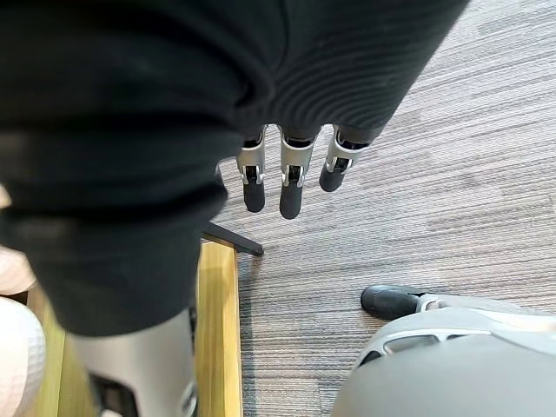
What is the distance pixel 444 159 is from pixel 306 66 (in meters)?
0.576

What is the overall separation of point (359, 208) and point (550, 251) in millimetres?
313

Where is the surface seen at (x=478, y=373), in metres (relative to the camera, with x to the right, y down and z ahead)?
(0.085, 0.064, 0.105)

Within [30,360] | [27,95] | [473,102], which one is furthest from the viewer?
[473,102]

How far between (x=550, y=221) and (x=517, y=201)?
0.056 meters

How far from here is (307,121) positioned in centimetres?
7.4

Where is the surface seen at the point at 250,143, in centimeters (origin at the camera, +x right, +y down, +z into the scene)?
(-0.9, -3.2, 11.5)

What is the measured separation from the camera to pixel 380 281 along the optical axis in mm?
508

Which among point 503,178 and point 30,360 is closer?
point 30,360

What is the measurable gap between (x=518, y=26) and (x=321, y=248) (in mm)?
608

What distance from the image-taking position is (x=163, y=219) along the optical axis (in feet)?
0.159

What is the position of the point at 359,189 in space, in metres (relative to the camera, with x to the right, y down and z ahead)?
(0.192, -0.060, 0.565)

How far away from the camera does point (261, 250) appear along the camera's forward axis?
1.982ft

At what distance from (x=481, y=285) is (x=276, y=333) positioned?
39.0cm

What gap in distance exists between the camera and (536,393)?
8.9 centimetres

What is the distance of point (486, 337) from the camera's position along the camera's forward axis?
0.421ft

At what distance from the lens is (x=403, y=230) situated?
1.685ft

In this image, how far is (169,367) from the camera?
2.26 inches

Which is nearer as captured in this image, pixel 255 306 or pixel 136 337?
pixel 136 337

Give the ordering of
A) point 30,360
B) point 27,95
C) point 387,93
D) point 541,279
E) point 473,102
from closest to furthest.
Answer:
point 27,95, point 387,93, point 30,360, point 541,279, point 473,102

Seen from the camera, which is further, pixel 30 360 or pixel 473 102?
pixel 473 102

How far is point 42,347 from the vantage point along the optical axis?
186 millimetres

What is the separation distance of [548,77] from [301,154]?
66.1cm
